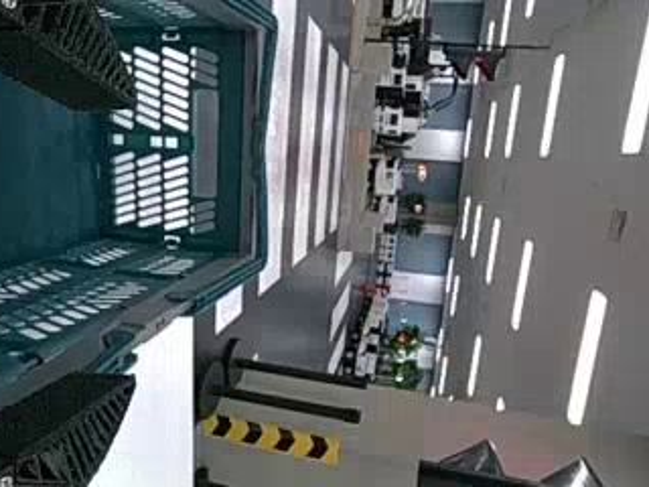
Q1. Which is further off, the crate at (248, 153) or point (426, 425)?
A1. point (426, 425)

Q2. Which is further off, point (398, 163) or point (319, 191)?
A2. point (398, 163)

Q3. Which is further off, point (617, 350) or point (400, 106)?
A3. point (400, 106)

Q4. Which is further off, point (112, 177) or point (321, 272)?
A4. point (321, 272)

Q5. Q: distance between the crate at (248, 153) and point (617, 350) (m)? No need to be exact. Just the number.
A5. 4.0

